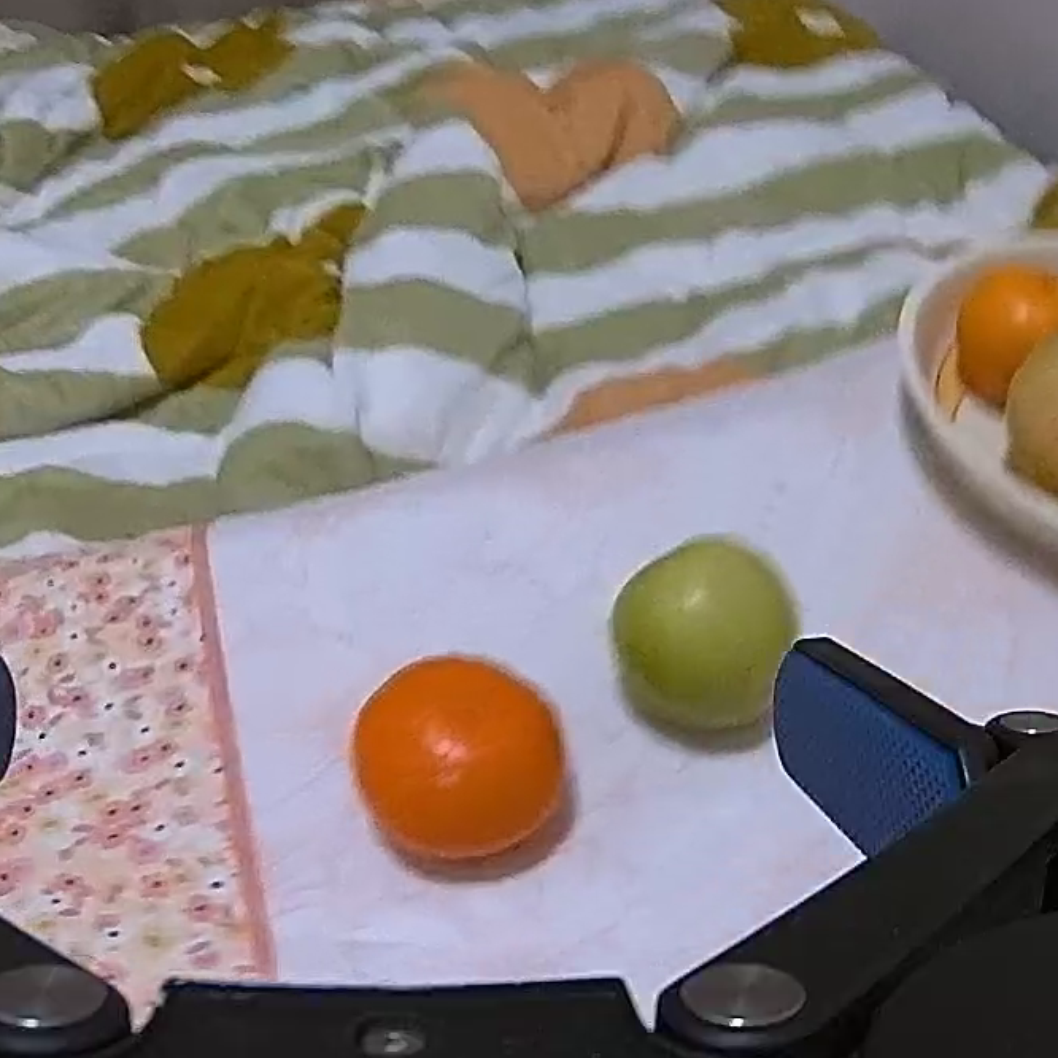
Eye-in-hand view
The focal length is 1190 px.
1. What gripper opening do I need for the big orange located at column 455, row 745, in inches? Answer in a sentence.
The big orange located at column 455, row 745 measures 2.2 in across.
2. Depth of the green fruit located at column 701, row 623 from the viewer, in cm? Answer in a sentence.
Relative to the camera, the green fruit located at column 701, row 623 sits at a depth of 31.7 cm.
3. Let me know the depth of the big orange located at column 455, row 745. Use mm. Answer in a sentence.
From the lens, the big orange located at column 455, row 745 is about 297 mm away.
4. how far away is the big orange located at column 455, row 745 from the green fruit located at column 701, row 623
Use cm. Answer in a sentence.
A straight line from the green fruit located at column 701, row 623 to the big orange located at column 455, row 745 would be 7.7 cm long.
